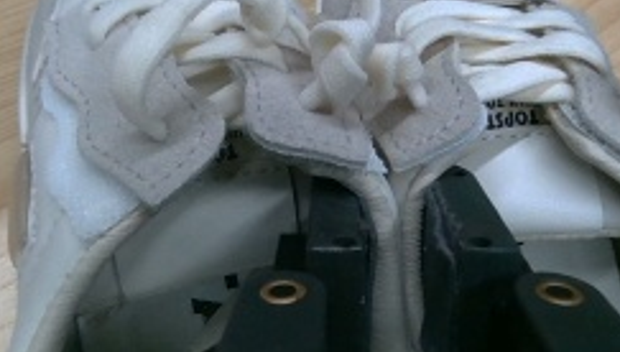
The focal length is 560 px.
<question>Quick one: depth of point (261, 317)?
(a) 2 cm (b) 3 cm (c) 5 cm (d) 7 cm</question>
<answer>d</answer>
<question>Guess how far point (588, 149) is from the lens.
(a) 17 cm (b) 10 cm (c) 29 cm</question>
<answer>b</answer>
<question>I'm checking: point (205, 70) further than 7.2 cm from the camera?
(a) No (b) Yes</question>
<answer>b</answer>
<question>Could you check if point (554, 187) is closer to the camera than 5 cm?
(a) No (b) Yes</question>
<answer>a</answer>
